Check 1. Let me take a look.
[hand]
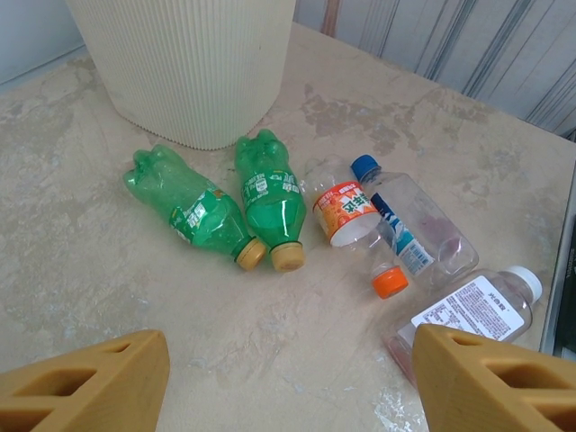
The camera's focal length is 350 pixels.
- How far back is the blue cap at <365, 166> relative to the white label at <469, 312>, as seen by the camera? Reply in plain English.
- The blue cap at <365, 166> is 0.091 m farther back.
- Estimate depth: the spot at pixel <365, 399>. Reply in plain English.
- Roughly 0.297 m.
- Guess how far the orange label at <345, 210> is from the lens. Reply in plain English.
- It's 0.340 m away.
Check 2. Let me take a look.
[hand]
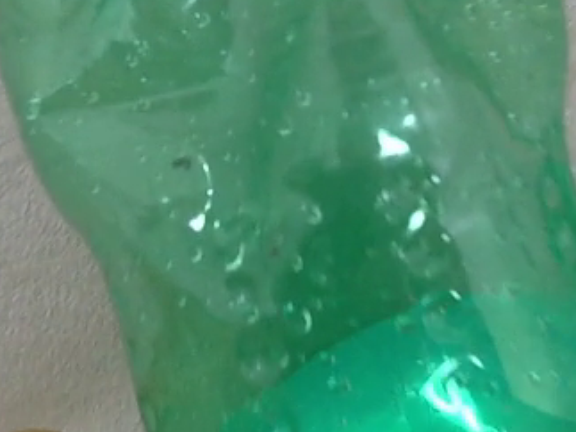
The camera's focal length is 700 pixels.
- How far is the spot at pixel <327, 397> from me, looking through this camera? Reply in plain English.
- Approximately 0.066 m.
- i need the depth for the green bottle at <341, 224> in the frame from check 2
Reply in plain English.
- Its depth is about 0.065 m.
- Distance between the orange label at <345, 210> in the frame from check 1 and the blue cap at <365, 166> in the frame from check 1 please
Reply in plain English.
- Roughly 0.085 m in a straight line.
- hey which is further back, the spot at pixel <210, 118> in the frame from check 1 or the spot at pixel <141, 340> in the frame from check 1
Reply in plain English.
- The spot at pixel <210, 118> in the frame from check 1.
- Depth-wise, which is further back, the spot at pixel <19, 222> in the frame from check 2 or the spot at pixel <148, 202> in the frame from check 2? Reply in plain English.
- It would be the spot at pixel <19, 222> in the frame from check 2.
